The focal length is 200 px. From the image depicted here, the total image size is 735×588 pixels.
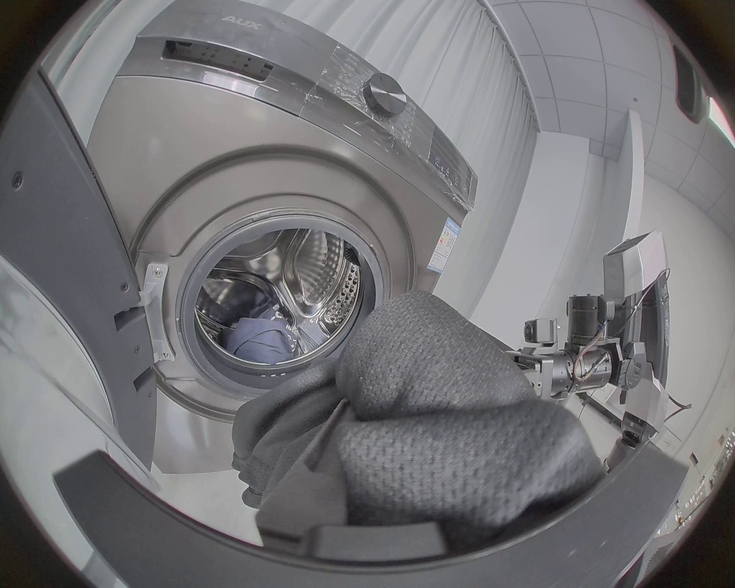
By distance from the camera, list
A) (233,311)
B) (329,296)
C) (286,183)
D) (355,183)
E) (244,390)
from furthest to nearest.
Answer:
1. (329,296)
2. (233,311)
3. (244,390)
4. (355,183)
5. (286,183)

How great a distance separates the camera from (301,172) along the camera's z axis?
197 mm

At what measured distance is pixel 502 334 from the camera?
205.7cm

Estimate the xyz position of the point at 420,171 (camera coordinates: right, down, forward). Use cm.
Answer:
(8.1, -18.6, 27.0)

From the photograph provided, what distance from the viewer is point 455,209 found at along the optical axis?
14.13 inches

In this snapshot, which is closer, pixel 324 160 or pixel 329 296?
pixel 324 160

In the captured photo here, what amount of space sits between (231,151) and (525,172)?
285.7 centimetres

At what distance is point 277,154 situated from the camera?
0.17 meters

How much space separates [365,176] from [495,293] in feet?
8.03

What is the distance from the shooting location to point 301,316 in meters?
0.63

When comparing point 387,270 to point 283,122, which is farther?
point 387,270

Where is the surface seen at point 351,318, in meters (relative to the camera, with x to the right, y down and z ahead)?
(-0.035, 0.054, 0.419)

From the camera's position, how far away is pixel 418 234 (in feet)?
1.10

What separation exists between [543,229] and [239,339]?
2769 mm

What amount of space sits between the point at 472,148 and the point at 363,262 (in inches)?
56.11

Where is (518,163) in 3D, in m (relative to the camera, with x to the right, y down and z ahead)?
(1.611, -1.380, 1.549)

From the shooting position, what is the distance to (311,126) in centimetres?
16.7

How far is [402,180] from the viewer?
263 mm

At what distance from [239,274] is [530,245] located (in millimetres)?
2647

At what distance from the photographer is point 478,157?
115.3 cm

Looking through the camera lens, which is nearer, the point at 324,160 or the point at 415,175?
the point at 324,160

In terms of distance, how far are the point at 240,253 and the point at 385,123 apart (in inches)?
16.76

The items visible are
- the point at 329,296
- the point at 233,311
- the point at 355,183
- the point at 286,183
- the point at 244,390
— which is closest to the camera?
the point at 286,183
